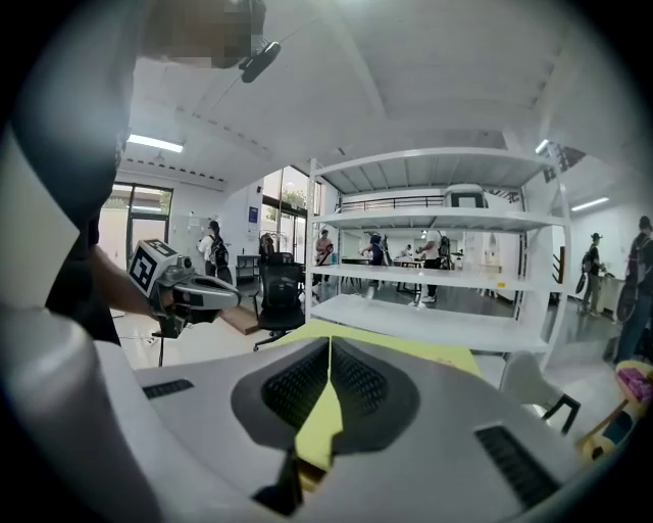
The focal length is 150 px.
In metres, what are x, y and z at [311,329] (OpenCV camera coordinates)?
(-0.092, 0.345, 0.746)

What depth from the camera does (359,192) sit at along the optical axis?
164.4cm

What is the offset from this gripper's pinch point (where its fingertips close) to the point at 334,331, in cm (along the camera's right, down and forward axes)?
(2.9, 29.6, 62.6)

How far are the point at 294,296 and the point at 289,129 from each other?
230.2cm

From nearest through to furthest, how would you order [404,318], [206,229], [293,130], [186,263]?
[186,263], [404,318], [293,130], [206,229]

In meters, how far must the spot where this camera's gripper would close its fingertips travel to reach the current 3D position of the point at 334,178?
1.490

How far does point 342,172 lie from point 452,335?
1.532 meters

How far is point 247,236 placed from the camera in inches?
160.37

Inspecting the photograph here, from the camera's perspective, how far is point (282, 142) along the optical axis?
2013 millimetres

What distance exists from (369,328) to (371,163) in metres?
1.208

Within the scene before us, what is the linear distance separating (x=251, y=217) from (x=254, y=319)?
10.366ft

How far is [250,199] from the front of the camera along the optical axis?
4.043m

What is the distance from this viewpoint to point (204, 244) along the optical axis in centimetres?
252.5

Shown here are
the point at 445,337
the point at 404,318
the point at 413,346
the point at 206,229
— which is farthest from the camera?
the point at 206,229

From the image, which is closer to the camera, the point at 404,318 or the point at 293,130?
the point at 404,318

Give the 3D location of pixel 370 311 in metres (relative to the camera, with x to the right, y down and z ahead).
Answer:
(0.369, 0.440, 1.322)

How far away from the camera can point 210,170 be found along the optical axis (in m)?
2.535

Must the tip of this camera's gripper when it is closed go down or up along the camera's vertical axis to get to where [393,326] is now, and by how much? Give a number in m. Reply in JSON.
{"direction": "down", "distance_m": 0.419}

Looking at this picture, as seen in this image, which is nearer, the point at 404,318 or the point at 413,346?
the point at 413,346

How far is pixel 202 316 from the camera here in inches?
8.46

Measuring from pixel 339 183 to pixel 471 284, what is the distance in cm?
139.2

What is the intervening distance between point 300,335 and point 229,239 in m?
3.953

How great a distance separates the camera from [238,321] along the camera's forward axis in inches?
81.09

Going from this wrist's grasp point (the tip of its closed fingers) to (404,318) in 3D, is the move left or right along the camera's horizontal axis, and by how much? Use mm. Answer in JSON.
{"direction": "right", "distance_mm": 627}

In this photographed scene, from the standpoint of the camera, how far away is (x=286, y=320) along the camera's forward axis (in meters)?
1.550

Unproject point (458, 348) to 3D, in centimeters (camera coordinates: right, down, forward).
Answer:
(55.1, 37.2, 49.1)

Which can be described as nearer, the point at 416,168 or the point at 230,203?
the point at 416,168
